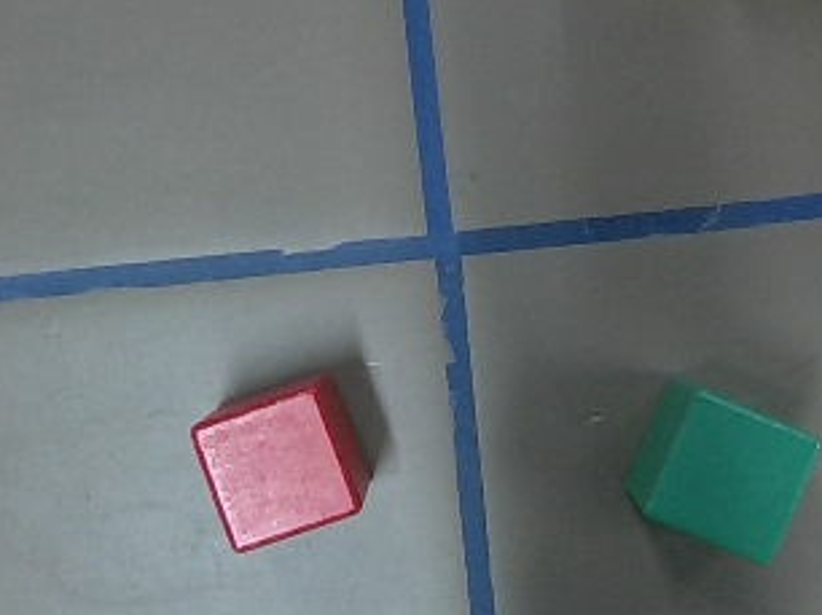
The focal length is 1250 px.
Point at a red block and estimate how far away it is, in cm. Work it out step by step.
Position in the image: (283, 460)
Endpoints: (260, 396), (307, 530)
Size in the image = √((307 − 260)² + (530 − 396)²) = 142 px
Real size ≈ 5.0 cm
Distance = focal length × real size / size in the image = 1250 × 5.0 / 142 = 44.0 cm
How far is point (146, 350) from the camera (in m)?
0.488
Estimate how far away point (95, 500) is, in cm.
49.4
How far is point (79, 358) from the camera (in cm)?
48.9
